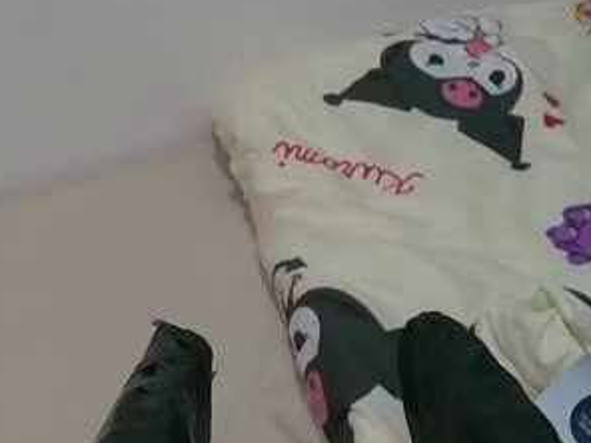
distance from camera to the spot at (2, 12): 86.2 cm
front-most of the spot at (516, 348), the spot at (398, 92): the spot at (516, 348)
the spot at (474, 36) observed depth: 95.2 cm
the spot at (556, 98) distance from viewpoint: 89.5 cm
